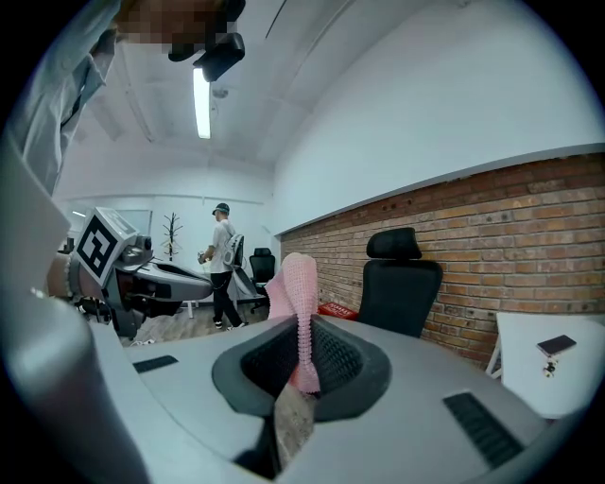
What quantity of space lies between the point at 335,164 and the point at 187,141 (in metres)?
3.217

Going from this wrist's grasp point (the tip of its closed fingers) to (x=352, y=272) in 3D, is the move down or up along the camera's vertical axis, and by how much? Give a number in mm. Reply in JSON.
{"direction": "down", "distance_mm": 195}

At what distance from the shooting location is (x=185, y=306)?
222.3 cm

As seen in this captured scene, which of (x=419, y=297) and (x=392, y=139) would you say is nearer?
(x=419, y=297)

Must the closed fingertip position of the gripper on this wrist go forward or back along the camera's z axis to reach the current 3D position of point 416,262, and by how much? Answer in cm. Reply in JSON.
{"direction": "forward", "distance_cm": 58.8}

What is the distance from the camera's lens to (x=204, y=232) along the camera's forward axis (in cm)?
251.0

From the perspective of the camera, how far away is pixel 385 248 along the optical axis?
0.807 m

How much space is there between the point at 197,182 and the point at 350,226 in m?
3.130

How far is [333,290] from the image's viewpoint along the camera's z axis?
1469 millimetres

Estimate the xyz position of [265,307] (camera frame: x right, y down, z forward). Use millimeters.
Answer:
(-768, 1236, 2655)

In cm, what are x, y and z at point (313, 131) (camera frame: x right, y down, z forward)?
(13.2, -157.2, 166.1)

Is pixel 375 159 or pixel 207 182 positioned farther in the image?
pixel 207 182

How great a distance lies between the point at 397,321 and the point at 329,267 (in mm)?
940

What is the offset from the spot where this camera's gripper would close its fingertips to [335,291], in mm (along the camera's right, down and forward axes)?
(336, 432, 1338)

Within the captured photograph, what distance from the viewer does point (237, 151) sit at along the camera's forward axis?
2730mm

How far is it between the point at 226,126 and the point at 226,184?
1195 millimetres

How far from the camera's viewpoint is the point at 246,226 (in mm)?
2912

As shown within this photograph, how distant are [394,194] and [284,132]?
8.594 ft

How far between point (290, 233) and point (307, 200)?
0.944 m

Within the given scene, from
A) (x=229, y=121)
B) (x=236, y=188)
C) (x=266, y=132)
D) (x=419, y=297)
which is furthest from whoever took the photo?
(x=236, y=188)

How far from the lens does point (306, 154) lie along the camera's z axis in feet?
5.914

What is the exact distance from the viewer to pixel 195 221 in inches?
95.68

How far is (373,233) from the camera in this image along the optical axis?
1.060 metres

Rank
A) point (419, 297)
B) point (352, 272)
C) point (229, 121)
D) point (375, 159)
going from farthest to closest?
point (229, 121) → point (352, 272) → point (375, 159) → point (419, 297)

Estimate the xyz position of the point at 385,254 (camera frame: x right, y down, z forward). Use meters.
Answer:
(0.511, 0.058, 0.824)

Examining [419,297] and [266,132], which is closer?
[419,297]

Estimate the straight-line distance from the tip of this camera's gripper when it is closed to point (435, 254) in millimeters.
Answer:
939
